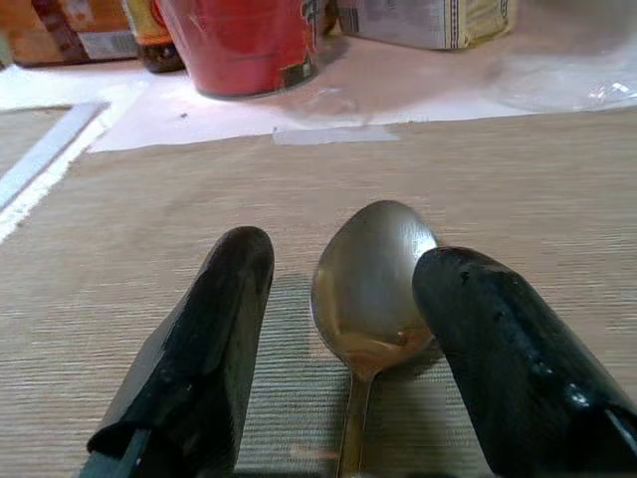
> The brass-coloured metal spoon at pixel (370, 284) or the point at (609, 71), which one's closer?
The brass-coloured metal spoon at pixel (370, 284).
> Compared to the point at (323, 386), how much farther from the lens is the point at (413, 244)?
Approximately 2.3 centimeters.
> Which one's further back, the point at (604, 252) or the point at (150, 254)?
The point at (150, 254).
